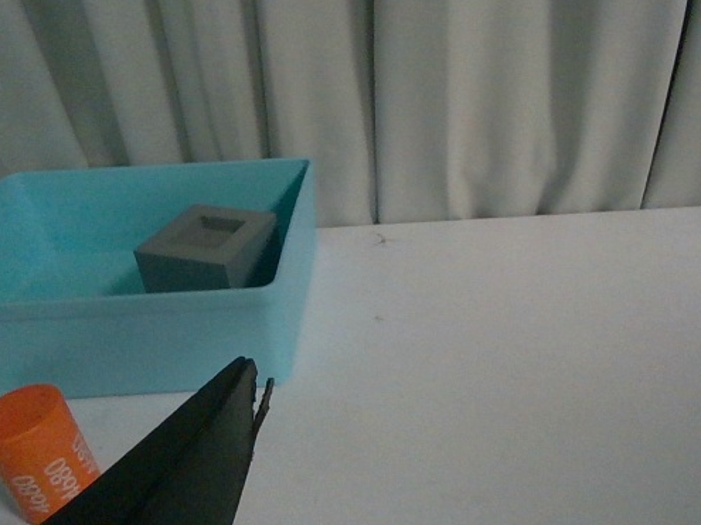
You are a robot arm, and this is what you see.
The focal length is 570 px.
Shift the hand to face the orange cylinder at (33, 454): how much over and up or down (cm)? In the wrist camera view, aligning the jaws with the orange cylinder at (33, 454) takes a move of 23.6 centimetres left and 21.0 centimetres down.
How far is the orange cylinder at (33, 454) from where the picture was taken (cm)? The range from the camera to the orange cylinder at (33, 454) is 33.3 centimetres.
